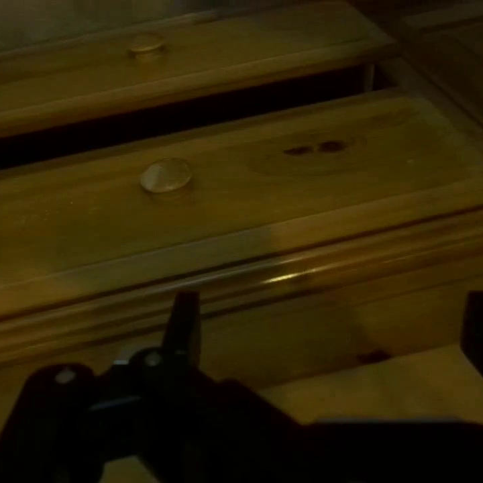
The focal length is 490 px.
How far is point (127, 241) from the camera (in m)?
0.377
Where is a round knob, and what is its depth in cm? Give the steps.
Pixel: (166, 175)
Edge pixels: (140, 182), (190, 169)
Apparent size = √((190 − 140)² + (182 − 169)²) = 52 px
Actual size ≈ 4.3 cm
Depth = focal length × actual size ÷ apparent size = 490 × 4.3 ÷ 52 = 40.5 cm
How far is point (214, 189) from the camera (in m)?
0.411
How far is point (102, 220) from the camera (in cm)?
39.8
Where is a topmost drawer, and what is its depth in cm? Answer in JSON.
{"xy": [28, 92], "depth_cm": 53.6}
